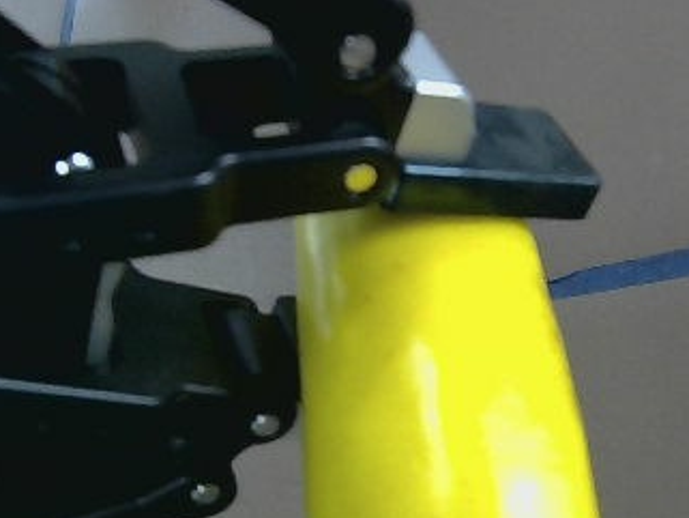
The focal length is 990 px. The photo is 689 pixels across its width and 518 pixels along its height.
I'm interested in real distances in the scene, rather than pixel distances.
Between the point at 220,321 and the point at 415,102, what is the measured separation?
50 mm

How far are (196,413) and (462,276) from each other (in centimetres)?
4.6

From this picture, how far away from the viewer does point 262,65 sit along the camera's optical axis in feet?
0.46

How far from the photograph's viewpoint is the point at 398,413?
0.13 metres

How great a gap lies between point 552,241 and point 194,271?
0.18 metres

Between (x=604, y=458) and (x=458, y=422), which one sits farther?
(x=604, y=458)

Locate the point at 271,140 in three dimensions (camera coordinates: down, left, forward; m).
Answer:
(-0.016, 0.010, 0.133)

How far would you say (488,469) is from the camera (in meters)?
0.12

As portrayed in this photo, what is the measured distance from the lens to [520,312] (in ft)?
0.45

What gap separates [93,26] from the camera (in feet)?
1.96

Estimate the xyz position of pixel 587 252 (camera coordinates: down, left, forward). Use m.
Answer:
(-0.002, -0.087, 0.360)

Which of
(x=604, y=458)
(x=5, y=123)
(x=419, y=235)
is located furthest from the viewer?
(x=604, y=458)

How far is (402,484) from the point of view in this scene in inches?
4.85

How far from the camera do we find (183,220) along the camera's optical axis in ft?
0.42

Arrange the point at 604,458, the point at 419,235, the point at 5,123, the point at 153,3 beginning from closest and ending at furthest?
1. the point at 5,123
2. the point at 419,235
3. the point at 604,458
4. the point at 153,3

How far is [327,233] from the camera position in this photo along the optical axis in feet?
0.48

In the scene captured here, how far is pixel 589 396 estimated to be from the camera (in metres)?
0.34

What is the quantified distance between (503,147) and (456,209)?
13 millimetres

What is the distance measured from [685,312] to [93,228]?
0.25 m

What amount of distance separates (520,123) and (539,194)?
14mm

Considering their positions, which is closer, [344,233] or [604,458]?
[344,233]

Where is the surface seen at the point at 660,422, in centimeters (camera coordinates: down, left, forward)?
(5.3, -10.3, 32.3)

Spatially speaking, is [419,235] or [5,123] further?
[419,235]
